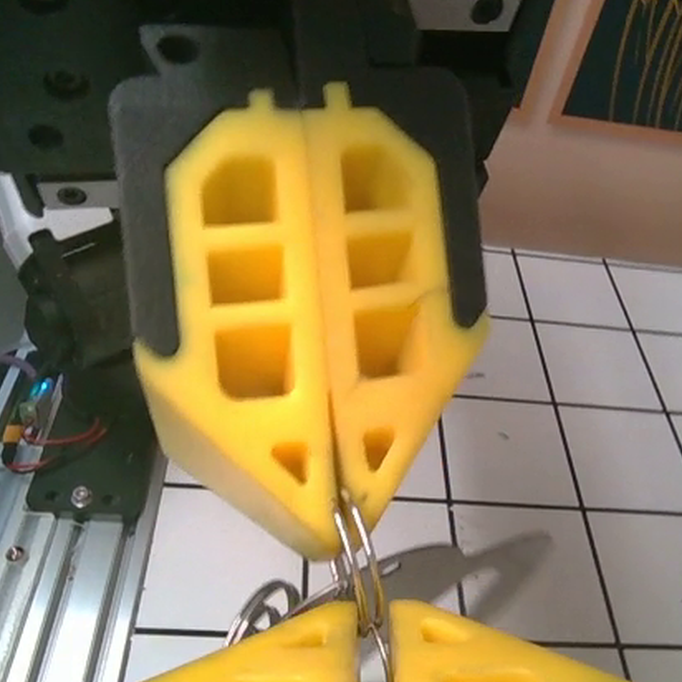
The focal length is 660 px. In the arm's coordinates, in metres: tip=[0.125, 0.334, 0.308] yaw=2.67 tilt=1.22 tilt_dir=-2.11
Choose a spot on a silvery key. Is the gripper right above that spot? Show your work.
Silvery key: at (422, 571)
Where the gripper would land: below the image
Offset right in the image ≈ 0.087 m
Offset up in the image ≈ 0.167 m
Image right, in the arm's axes = (cos(yaw), sin(yaw)) = (cos(2.67), sin(2.67)) = (-0.891, 0.454)
Image up, in the arm's axes = (-sin(yaw), cos(yaw)) = (-0.454, -0.891)
Move = offset right * image right + offset up * image up = 0.087 * (-0.891, 0.454) + 0.167 * (-0.454, -0.891) = (-0.153, -0.109) m
New position = tip + move = (0.125, 0.334) + (-0.153, -0.109) = (-0.028, 0.225) m
Length of the move = sqrt((-0.153)^2 + (-0.109)^2) = 0.188 m
Lined up (within 0.02 m)? 0.188 >= 0.02, so no
